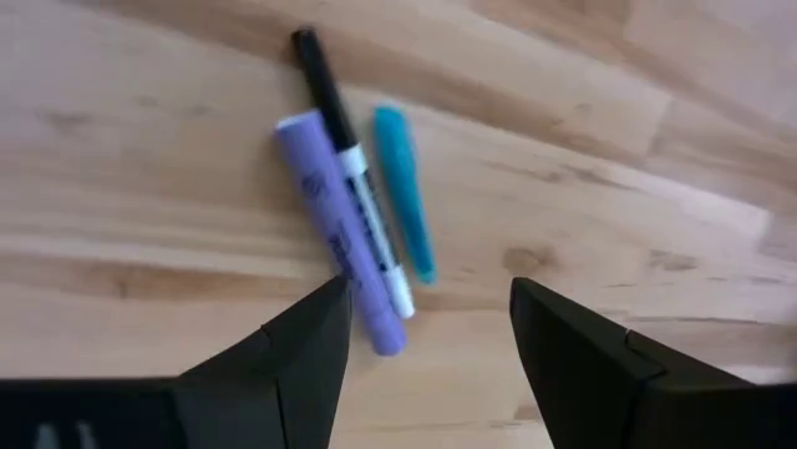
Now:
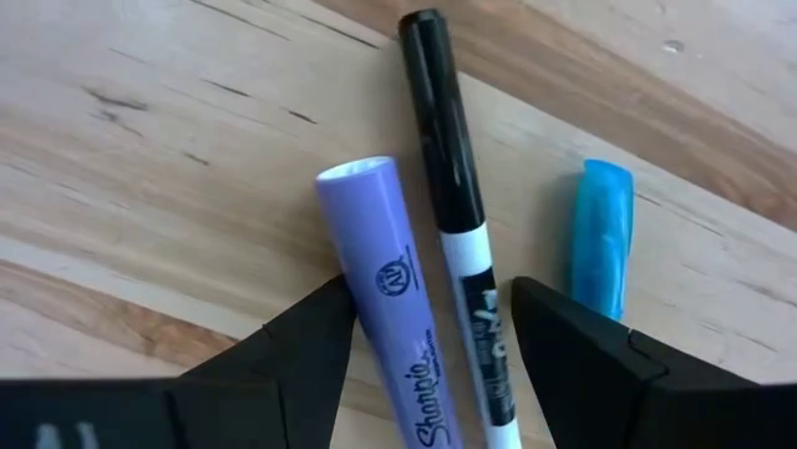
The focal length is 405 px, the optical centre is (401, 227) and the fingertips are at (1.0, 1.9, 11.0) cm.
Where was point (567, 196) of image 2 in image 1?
[374, 131]
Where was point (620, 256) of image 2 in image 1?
[406, 159]
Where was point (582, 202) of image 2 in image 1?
[380, 134]
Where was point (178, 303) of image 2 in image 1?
[149, 253]
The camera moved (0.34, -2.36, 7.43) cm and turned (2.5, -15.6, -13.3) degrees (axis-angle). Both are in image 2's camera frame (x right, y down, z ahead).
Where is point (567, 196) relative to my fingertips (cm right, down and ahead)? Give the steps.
Match in image 1: (374, 131)
Lens distortion: small
With the camera's turn undone = (374, 131) rotated by (-2.5, 15.6, 13.3) degrees = (506, 156)
Disparity in x = 506 - 567 = -61 px
Pixels from centre = 506 - 401 = 105 px
Depth = (focal length * move right - pixels from centre * move ahead) / disparity = (405 * 0.34 - 105 * 7.43) / (-61) = (137.7 - 780.15) / (-61) = -642.45 / (-61) = 10.5 cm
Right of the camera = (x - centre x) * depth / focal length = (567 - 401) * 10.5 / 405 = 4.3 cm
Down from the camera = (y - centre y) * depth / focal length = (196 - 227) * 10.5 / 405 = -0.8 cm
From the fingertips = (right, down, depth) - fingertips = (4.3, -0.8, 10.5) - (1.0, 1.9, 11.0) = (3.3, -2.7, -0.5) cm
Between the fingers? no
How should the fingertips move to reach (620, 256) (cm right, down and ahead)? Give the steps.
Match in image 1: (406, 159)
Lens distortion: small
With the camera's turn undone = (406, 159) rotated by (-2.5, 15.6, 13.3) degrees = (533, 191)
Disparity in x = 533 - 620 = -87 px
Pixels from centre = 533 - 401 = 132 px
Depth = (focal length * move right - pixels from centre * move ahead) / disparity = (405 * 0.34 - 132 * 7.43) / (-87) = (137.7 - 980.76) / (-87) = -843.06 / (-87) = 9.7 cm
Right of the camera = (x - centre x) * depth / focal length = (620 - 401) * 9.7 / 405 = 5.2 cm
Down from the camera = (y - centre y) * depth / focal length = (256 - 227) * 9.7 / 405 = 0.7 cm
From the fingertips = (right, down, depth) - fingertips = (5.2, 0.7, 9.7) - (1.0, 1.9, 11.0) = (4.2, -1.2, -1.3) cm
Between the fingers? maybe
